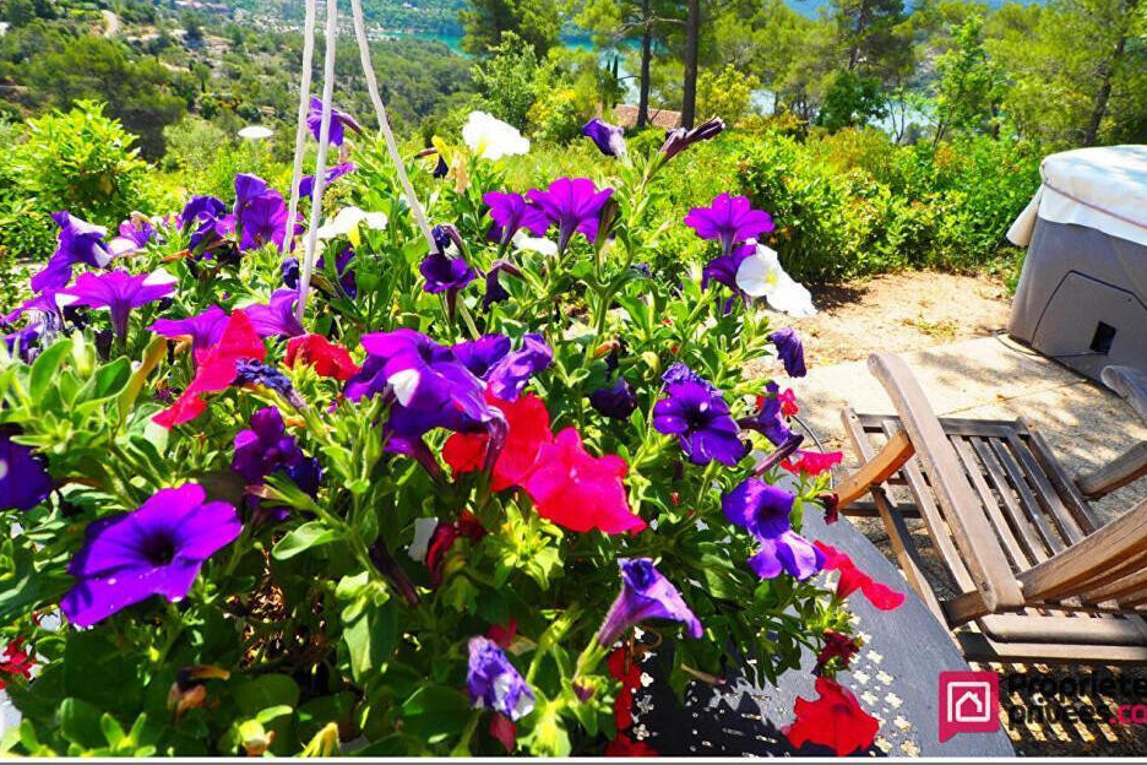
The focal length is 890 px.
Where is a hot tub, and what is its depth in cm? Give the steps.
Pixel: (1113, 262)
Endpoints: (1113, 148), (1113, 363)
Size in the image = 363 - 148 = 215 px
True size ~ 93.5 cm
Depth = focal length * true size / size in the image = 890 * 93.5 / 215 = 387.0 cm
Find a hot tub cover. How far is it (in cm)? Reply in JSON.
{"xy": [1120, 195], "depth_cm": 369.7}
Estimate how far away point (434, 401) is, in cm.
119.8
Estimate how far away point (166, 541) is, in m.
1.176
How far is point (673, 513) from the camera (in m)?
1.394
